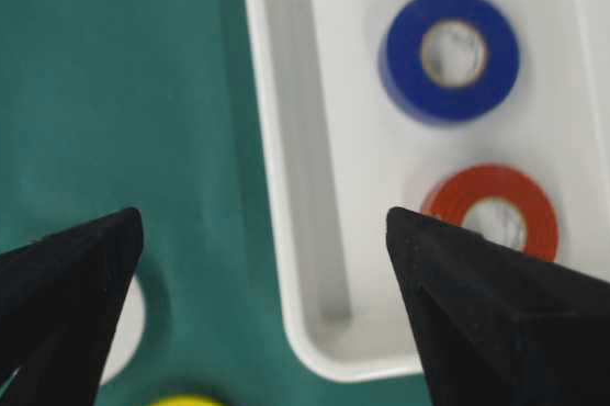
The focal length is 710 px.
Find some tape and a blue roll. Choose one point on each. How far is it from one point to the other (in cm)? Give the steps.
Tape: at (517, 218), depth ~ 38.2 cm
Blue roll: at (447, 101), depth ~ 38.0 cm
Difference across the image ~ 7.3 cm
Depth difference = 38.2 - 38.0 = 0.2 cm
Distance = sqrt(difference across the image**2 + depth difference**2) = sqrt(7.3**2 + 0.2**2) = 7.3 cm
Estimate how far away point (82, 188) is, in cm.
37.1
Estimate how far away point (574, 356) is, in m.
0.080
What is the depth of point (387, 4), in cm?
39.7
